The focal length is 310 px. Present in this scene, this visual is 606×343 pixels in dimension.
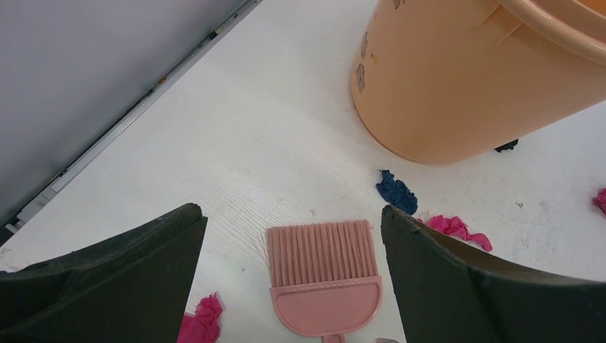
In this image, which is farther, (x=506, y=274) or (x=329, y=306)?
(x=329, y=306)

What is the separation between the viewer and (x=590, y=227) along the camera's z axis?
16.38 inches

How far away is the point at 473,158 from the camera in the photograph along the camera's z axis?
41.7 cm

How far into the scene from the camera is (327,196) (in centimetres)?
36.6

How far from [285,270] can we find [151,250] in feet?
0.819

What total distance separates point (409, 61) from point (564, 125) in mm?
371

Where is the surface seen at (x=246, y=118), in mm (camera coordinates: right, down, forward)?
(-67, -69, 378)

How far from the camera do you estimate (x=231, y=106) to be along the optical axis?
0.381m

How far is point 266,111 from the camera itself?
0.386m

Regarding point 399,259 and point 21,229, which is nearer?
point 399,259

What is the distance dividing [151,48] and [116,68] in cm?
5.1

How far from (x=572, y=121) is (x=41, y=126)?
69.8 cm

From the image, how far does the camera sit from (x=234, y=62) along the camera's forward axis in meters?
0.399

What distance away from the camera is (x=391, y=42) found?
0.888ft

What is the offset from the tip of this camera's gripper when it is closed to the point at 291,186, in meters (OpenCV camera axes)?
(-0.006, -0.004, 0.213)

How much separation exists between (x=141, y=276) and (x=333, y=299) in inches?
10.77

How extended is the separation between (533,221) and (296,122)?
33.7cm

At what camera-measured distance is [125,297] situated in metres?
0.083

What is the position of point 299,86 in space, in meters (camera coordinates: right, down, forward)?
(-0.002, -0.117, 0.405)

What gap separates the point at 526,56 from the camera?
193 millimetres

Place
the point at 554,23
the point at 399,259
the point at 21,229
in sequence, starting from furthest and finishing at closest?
the point at 21,229 → the point at 554,23 → the point at 399,259

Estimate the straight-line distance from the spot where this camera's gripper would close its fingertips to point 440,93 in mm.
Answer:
187

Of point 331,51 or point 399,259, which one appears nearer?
point 399,259

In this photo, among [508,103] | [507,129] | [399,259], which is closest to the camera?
[399,259]

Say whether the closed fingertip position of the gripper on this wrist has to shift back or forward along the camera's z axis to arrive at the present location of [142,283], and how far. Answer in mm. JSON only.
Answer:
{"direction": "back", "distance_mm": 57}

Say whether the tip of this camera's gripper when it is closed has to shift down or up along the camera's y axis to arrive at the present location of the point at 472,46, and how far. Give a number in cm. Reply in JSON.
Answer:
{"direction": "up", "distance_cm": 10.5}

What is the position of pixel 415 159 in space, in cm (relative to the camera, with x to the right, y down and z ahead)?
(14.3, -2.0, 38.6)
